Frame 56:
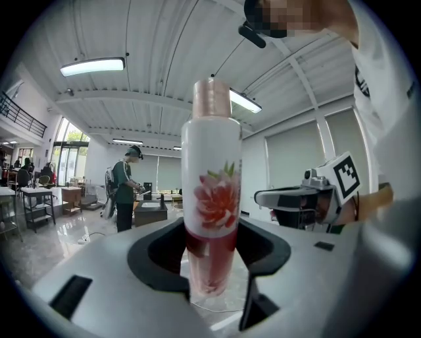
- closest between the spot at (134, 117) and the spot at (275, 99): The spot at (275, 99)
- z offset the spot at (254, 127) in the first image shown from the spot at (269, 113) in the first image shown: 0.74 meters
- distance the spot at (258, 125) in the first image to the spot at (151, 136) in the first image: 3.78 meters
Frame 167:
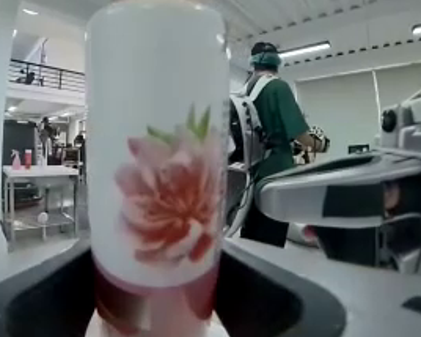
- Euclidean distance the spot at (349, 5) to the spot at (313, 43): 1.03 meters
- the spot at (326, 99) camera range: 4.96 meters
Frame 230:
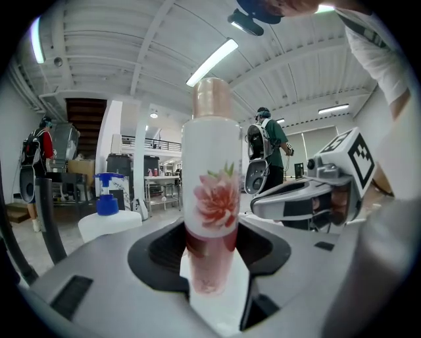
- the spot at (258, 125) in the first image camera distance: 2.84 meters
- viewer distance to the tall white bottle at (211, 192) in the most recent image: 0.06 meters
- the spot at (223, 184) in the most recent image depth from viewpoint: 0.06 meters
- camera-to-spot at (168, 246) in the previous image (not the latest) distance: 0.07 meters
